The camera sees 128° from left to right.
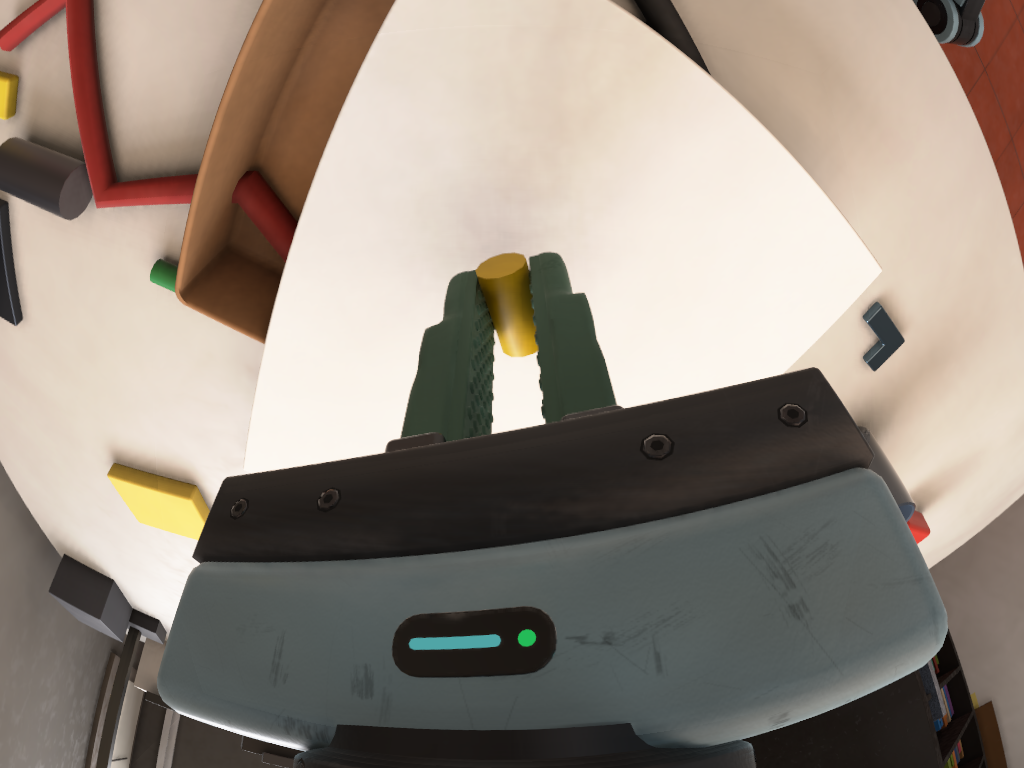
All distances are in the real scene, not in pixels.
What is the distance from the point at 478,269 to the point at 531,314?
2.2 centimetres

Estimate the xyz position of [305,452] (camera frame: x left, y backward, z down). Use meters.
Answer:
(0.121, -0.248, 0.040)

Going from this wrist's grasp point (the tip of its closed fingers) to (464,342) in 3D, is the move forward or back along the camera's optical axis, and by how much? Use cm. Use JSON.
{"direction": "back", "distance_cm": 3.6}

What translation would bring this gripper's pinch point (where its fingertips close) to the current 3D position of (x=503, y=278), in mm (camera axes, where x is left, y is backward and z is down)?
(2, 20, 1)

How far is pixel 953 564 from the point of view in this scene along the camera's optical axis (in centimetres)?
196.4

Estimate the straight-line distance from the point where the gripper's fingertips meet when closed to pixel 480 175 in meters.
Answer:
0.04

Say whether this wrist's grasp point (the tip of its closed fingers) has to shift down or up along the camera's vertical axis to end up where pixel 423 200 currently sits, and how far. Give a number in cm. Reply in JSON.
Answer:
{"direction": "up", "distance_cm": 3.5}

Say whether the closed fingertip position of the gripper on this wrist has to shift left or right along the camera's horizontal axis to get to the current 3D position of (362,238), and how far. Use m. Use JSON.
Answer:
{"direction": "left", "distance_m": 0.057}

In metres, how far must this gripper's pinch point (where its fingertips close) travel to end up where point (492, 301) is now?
0.02

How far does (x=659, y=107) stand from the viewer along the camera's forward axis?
13.2 cm

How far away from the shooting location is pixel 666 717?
0.03m

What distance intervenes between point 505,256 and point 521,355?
32 mm

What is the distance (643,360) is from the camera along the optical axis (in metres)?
0.21

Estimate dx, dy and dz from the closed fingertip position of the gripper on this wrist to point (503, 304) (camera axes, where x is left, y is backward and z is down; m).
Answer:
(0.002, 0.014, 0.008)

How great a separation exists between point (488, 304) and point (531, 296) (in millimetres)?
13

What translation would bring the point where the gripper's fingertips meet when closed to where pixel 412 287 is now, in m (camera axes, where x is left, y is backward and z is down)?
(0.040, -0.031, -0.007)

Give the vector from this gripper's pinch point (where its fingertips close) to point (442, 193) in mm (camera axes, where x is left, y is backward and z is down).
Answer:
(25, -5, -37)

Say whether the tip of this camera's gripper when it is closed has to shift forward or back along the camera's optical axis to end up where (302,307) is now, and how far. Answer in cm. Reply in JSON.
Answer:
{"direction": "forward", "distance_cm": 3.4}

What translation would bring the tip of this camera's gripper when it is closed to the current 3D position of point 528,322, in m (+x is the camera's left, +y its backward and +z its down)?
(-0.005, 0.008, 0.013)

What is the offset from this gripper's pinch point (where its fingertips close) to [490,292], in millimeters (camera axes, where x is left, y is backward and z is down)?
(6, 15, 5)
